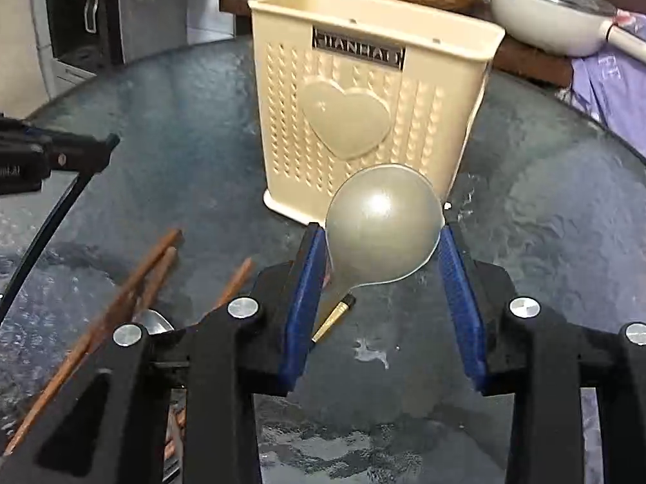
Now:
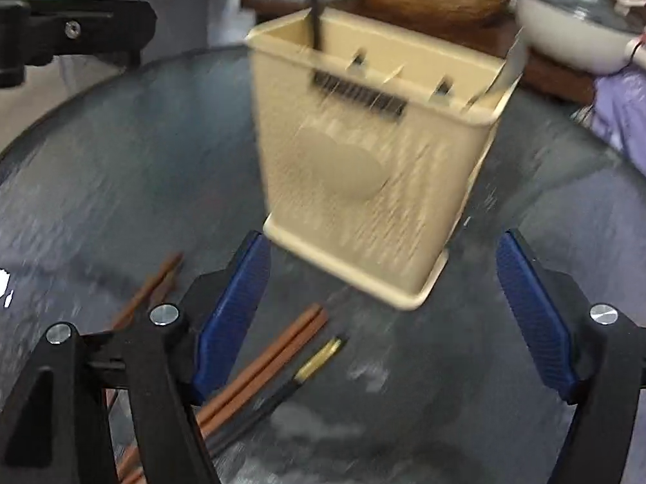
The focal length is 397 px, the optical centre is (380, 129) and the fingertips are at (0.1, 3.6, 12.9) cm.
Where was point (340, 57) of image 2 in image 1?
[337, 17]
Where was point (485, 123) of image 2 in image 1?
[482, 60]
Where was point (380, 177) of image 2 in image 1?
[381, 128]
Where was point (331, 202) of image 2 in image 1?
[329, 162]
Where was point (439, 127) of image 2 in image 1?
[436, 72]
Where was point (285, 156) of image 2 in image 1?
[285, 119]
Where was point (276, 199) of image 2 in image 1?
[275, 166]
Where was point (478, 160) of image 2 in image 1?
[475, 103]
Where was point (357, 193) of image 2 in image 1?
[357, 147]
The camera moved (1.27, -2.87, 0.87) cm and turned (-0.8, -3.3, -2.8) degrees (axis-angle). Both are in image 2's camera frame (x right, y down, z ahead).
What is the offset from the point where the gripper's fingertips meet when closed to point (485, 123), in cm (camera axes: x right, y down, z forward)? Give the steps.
Same point in image 1: (482, 60)
Lens distortion: small
Corrected for the turn = (482, 60) rotated by (0.8, 3.3, 2.8) degrees = (511, 59)
Shift in y = 59 - 123 = -64 px
Pixels from centre = 59 - 129 = -70 px
Depth = (focal length * move down - pixels from centre * move ahead) / shift = (397 * (-2.87) - (-70) * 0.87) / (-64) = (-1139.39 - (-60.9)) / (-64) = -1078.49 / (-64) = 16.9 cm
Right of the camera = (x - centre x) * depth / focal length = (485 - 380) * 16.9 / 397 = 4.5 cm
Down from the camera = (y - centre y) * depth / focal length = (123 - 129) * 16.9 / 397 = -0.3 cm
Offset = (right, down, depth) - fingertips = (4.5, -0.3, 16.9) - (0.1, 3.6, 12.9) = (4.4, -3.9, 4.0) cm
Between the fingers? no
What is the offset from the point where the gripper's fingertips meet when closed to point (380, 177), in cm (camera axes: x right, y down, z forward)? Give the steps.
Same point in image 1: (381, 128)
Lens distortion: small
Corrected for the turn = (381, 128) rotated by (0.8, 3.3, 2.8) degrees = (404, 123)
Shift in y = 123 - 177 = -54 px
Pixels from centre = 123 - 129 = -6 px
Depth = (focal length * move down - pixels from centre * move ahead) / shift = (397 * (-2.87) - (-6) * 0.87) / (-54) = (-1139.39 - (-5.22)) / (-54) = -1134.17 / (-54) = 21.0 cm
Right of the camera = (x - centre x) * depth / focal length = (380 - 380) * 21.0 / 397 = 0.0 cm
Down from the camera = (y - centre y) * depth / focal length = (177 - 129) * 21.0 / 397 = 2.5 cm
Offset = (right, down, depth) - fingertips = (0.0, 2.5, 21.0) - (0.1, 3.6, 12.9) = (-0.1, -1.1, 8.1) cm
Between the fingers? no
